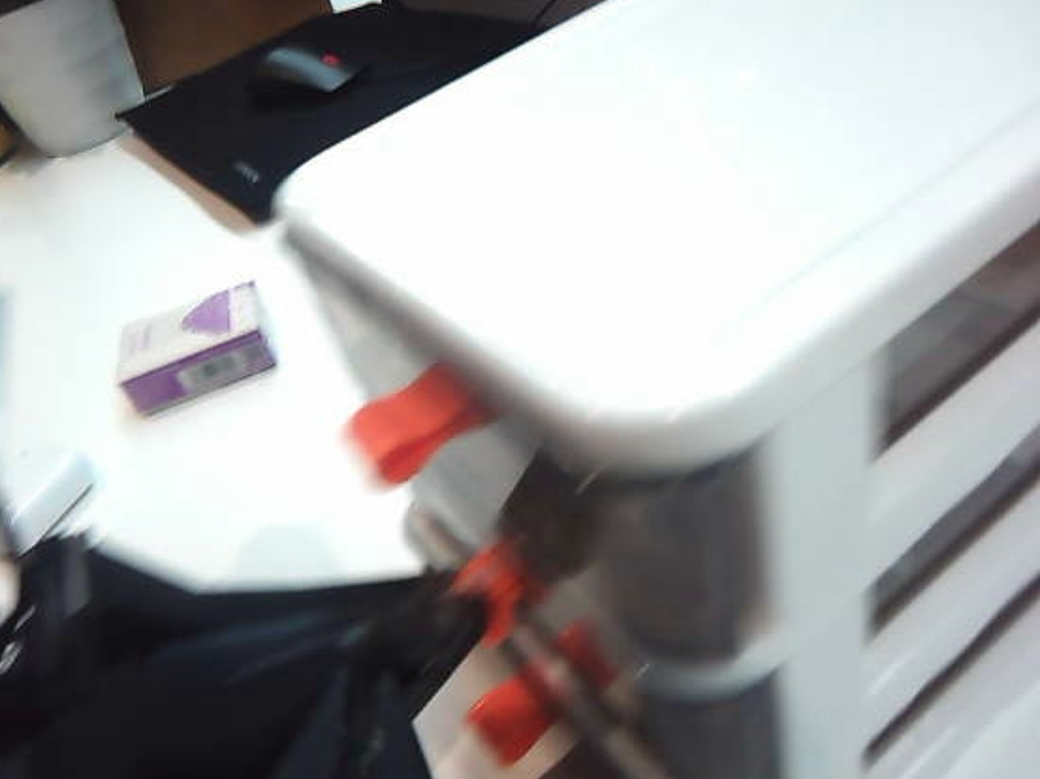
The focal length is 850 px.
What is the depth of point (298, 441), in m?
0.386
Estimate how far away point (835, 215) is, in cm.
12.5
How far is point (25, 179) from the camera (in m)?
0.830
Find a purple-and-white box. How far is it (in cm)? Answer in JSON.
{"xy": [205, 345], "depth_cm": 42.1}
